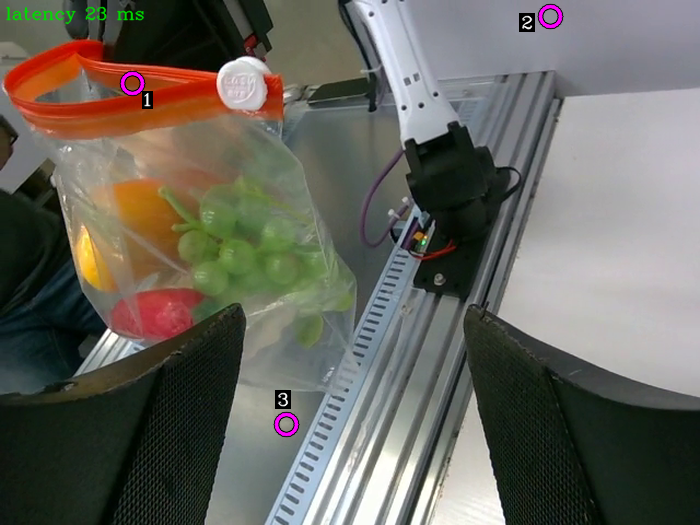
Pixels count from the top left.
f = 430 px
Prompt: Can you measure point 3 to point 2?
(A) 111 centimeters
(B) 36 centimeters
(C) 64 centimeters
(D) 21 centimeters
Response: C

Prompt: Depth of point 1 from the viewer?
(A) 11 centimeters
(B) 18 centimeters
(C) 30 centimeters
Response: B

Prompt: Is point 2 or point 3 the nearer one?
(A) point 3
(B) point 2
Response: A

